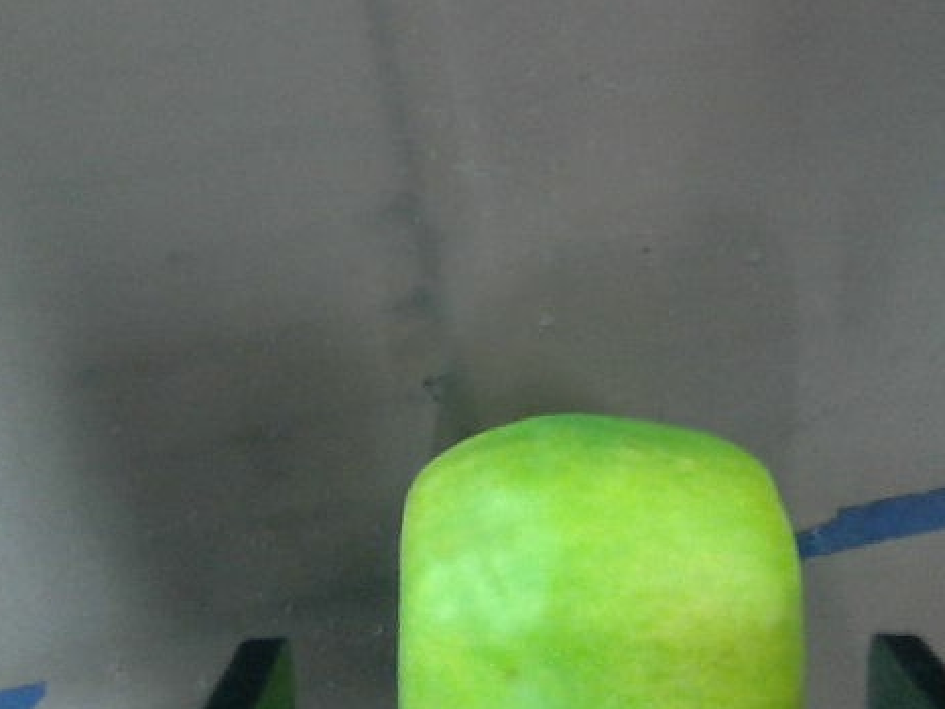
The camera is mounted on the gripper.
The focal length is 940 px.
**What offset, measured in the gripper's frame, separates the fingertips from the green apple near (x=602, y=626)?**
Right: 0.2 cm, up: 0.9 cm, back: 1.2 cm.

